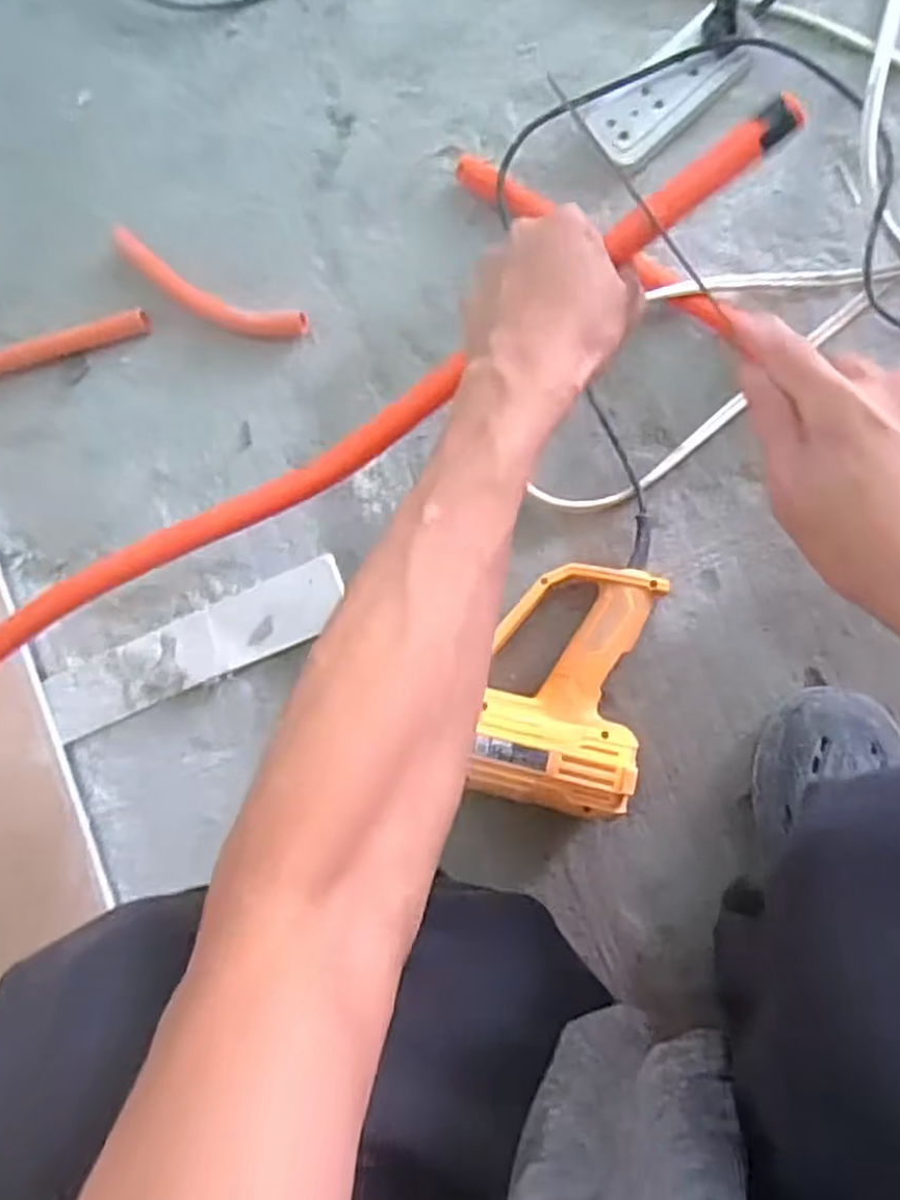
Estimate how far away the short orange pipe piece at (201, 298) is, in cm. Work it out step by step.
Opposite edges: (113, 240), (307, 333)
True span ≈ 19.9 cm
Span in the image = √((307 - 113)² + (333 - 240)²) = 215 px
Focal length ≈ 750 px
Distance = focal length · true span / span in the image = 750 · 19.9 / 215 = 69.4 cm
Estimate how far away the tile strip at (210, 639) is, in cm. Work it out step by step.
Opposite edges: (51, 714), (343, 585)
True span ≈ 28.4 cm
Span in the image = √((343 - 51)² + (714 - 585)²) = 319 px
Distance = focal length · true span / span in the image = 750 · 28.4 / 319 = 66.8 cm
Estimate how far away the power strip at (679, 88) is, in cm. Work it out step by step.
Opposite edges: (613, 160), (745, 50)
True span ≈ 14.3 cm
Span in the image = √((745 - 613)² + (160 - 50)²) = 172 px
Distance = focal length · true span / span in the image = 750 · 14.3 / 172 = 62.4 cm
